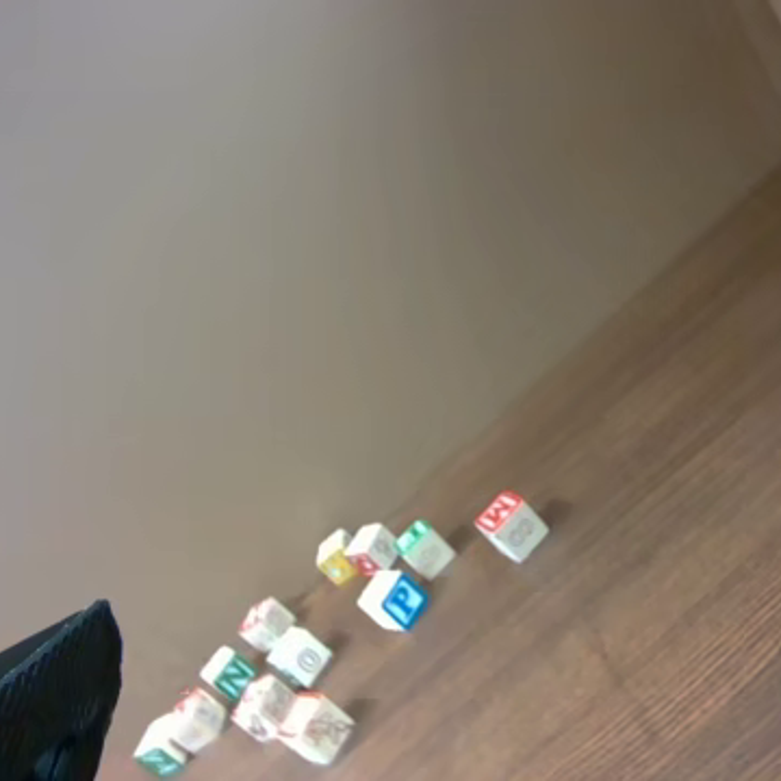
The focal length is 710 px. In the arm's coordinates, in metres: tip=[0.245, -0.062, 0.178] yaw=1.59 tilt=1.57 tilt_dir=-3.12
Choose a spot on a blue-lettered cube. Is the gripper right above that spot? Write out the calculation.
Blue-lettered cube: at (391, 599)
Where the gripper would land: below the picture
Gap right in the picture ≈ -0.204 m
Gap up in the picture ≈ 0.312 m
Picture right, in the arm's axes = (cos(yaw), sin(yaw)) = (cos(1.59), sin(1.59)) = (-0.019, 1.000)
Picture up, in the arm's axes = (-sin(yaw), cos(yaw)) = (-1.000, -0.019)
Move = gap right × picture right + gap up × picture up = -0.204 × (-0.019, 1.000) + 0.312 × (-1.000, -0.019) = (-0.308, -0.210) m
Target = tip + move = (0.245, -0.062) + (-0.308, -0.210) = (-0.063, -0.272) m
Distance to move = √((-0.308)² + (-0.210)²) = 0.373 m
Lined up (within 0.02 m)? 0.373 ≥ 0.02, so no
